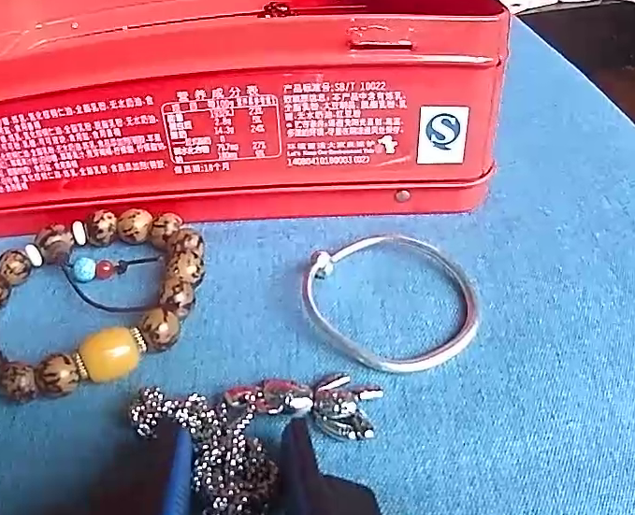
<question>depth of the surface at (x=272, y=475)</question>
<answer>113 millimetres</answer>
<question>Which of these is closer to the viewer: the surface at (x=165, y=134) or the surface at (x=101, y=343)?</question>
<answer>The surface at (x=101, y=343)</answer>
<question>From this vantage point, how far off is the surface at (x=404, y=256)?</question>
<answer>173 millimetres</answer>
